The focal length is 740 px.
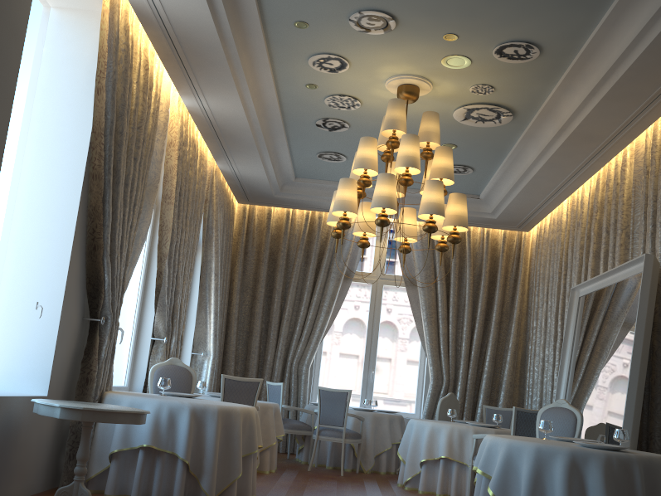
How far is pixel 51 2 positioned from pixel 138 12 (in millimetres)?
755

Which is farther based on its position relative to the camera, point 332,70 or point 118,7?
point 332,70

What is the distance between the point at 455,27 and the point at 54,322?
4248 millimetres

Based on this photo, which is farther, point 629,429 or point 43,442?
point 629,429

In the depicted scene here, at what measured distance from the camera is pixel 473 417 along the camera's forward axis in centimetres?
1204

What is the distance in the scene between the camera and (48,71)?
6298 mm

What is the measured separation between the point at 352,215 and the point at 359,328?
11948 mm

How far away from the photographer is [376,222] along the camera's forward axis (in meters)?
6.90

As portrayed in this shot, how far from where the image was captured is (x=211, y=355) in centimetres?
1091

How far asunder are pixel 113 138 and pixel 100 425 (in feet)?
7.95

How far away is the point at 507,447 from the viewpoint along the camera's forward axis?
5.83 metres

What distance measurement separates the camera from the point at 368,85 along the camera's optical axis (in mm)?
7949

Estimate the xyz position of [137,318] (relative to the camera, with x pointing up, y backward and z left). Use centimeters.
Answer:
(-84, -862, 228)

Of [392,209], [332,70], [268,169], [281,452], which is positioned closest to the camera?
[392,209]

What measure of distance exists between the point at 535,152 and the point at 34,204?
5.85 meters

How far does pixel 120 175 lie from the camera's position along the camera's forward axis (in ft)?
21.1

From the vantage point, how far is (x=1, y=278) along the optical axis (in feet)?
19.5

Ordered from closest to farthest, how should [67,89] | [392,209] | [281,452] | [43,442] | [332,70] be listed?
[43,442], [67,89], [392,209], [332,70], [281,452]

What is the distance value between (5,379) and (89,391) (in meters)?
0.67

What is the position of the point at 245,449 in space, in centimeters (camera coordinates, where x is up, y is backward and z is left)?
(-179, -644, 75)

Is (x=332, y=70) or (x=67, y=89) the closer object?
(x=67, y=89)

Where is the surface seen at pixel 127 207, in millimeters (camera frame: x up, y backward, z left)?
(366, -6695, 1854)

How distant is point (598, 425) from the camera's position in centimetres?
743
